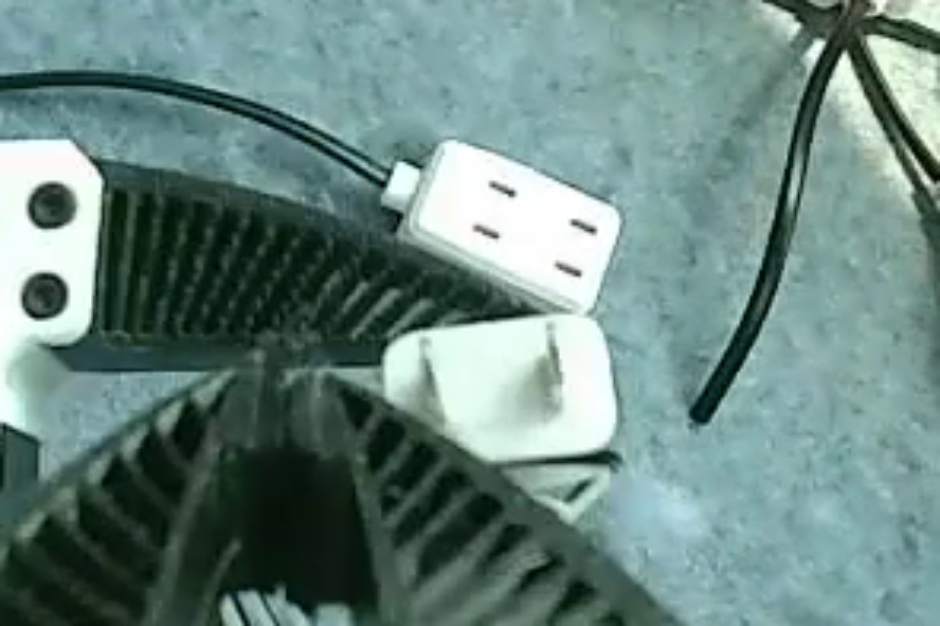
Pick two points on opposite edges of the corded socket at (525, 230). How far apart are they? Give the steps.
Physical size ≈ 5.0 cm
Edges: (412, 178), (606, 267)
Apparent size = √((606 - 412)² + (267 - 178)²) = 213 px
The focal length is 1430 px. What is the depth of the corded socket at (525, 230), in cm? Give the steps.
Distance = focal length · physical size / apparent size = 1430 · 5.0 / 213 = 33.6 cm
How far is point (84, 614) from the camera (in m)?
0.096
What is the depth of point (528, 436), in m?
0.156
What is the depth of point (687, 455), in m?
0.357
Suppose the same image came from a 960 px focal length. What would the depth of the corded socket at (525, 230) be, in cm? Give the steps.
Distance = focal length · physical size / apparent size = 960 · 5.0 / 213 = 22.5 cm
